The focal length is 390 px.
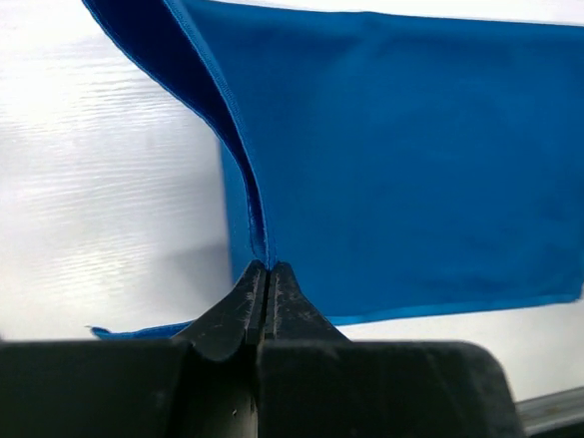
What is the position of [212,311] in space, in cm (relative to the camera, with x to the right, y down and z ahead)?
(-1.9, 2.2, 9.3)

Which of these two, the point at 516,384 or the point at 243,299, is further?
the point at 516,384

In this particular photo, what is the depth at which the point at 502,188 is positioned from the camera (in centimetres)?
32.7

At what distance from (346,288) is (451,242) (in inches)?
3.86

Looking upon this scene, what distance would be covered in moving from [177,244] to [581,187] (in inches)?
13.67

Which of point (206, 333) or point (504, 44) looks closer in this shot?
point (206, 333)

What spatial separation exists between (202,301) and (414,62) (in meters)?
0.24

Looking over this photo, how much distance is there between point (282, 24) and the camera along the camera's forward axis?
255 mm

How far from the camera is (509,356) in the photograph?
15.30 inches

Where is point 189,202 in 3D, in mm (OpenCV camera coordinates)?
(-75, -12, 283)

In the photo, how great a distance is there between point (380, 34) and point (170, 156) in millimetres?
169

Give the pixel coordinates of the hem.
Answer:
(250, 190)

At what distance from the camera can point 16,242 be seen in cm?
26.7

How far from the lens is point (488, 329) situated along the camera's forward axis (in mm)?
373

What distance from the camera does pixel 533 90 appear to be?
0.31m

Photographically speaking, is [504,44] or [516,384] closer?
[504,44]

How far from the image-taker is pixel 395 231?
0.32 metres

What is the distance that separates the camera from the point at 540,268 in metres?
0.36
